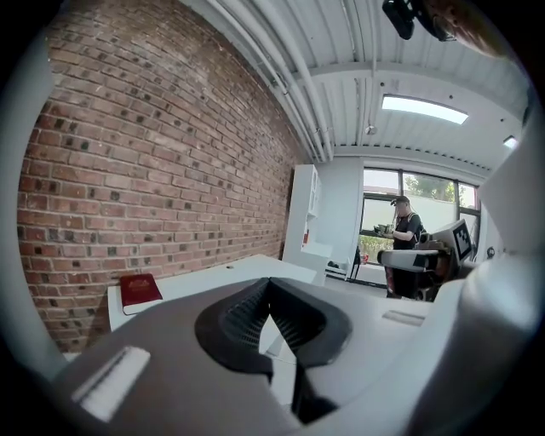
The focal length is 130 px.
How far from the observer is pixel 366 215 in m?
2.532

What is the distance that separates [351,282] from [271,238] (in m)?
2.254

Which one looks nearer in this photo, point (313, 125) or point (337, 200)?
point (313, 125)

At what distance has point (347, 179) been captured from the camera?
2582mm

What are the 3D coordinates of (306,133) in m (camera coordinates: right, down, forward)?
(0.590, -1.326, 1.809)

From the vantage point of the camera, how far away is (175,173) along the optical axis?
1.830 ft

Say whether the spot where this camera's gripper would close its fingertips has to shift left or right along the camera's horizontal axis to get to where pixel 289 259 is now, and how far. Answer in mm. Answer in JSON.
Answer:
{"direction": "right", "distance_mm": 265}

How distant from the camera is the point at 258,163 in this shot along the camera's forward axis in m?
1.135

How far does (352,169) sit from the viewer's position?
8.327ft

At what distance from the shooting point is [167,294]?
1.440 feet

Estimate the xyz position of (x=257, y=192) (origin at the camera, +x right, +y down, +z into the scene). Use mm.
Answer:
(-116, -225, 1184)

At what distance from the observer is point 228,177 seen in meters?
0.869

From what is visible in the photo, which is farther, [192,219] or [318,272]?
[318,272]

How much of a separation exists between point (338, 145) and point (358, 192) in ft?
3.918

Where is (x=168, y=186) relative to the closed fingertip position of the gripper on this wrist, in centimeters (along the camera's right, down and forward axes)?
(-51.5, -20.3, 42.5)

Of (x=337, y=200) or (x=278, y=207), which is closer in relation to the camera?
(x=278, y=207)

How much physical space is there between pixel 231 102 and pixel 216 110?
17.0 centimetres

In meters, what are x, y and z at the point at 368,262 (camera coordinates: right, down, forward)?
(2.229, 1.061, 2.414)

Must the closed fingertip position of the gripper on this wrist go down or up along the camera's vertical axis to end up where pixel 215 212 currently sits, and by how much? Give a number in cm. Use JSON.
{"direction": "up", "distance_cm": 7.7}

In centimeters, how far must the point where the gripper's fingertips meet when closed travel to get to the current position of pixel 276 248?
163.7

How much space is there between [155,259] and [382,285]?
352.8 cm

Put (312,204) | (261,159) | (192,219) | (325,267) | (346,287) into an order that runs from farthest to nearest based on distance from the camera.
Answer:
1. (346,287)
2. (312,204)
3. (325,267)
4. (261,159)
5. (192,219)

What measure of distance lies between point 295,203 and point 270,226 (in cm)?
50.5

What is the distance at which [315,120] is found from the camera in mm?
1715

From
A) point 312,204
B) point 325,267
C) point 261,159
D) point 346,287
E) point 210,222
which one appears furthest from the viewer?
point 346,287

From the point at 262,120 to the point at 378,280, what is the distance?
11.220 feet

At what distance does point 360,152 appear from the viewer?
7.814 feet
